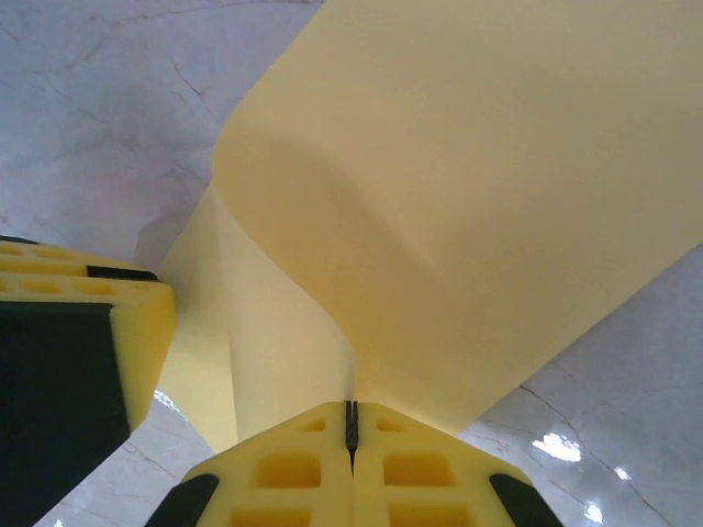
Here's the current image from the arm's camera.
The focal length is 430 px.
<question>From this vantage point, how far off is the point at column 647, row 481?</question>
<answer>95 mm.</answer>
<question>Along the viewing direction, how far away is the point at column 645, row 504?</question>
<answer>96 mm.</answer>
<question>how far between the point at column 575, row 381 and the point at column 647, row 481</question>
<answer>26 mm.</answer>
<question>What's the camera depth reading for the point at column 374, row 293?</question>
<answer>113 mm.</answer>
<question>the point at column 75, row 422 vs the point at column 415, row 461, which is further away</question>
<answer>The point at column 75, row 422.</answer>
